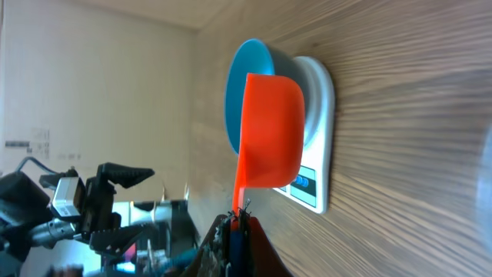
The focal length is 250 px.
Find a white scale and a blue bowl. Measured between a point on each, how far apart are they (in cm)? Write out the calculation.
White scale: pixel (306, 191), depth ≈ 36.2 cm
Blue bowl: pixel (260, 60), depth ≈ 38.7 cm
Difference across the image ≈ 20.8 cm
Depth difference = 38.7 − 36.2 = 2.5 cm
Total distance = √(difference across the image² + depth difference²) = √(20.8² + 2.5²) = 20.9 cm
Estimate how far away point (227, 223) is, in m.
0.082
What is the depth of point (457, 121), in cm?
20.9
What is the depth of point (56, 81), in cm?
87.6
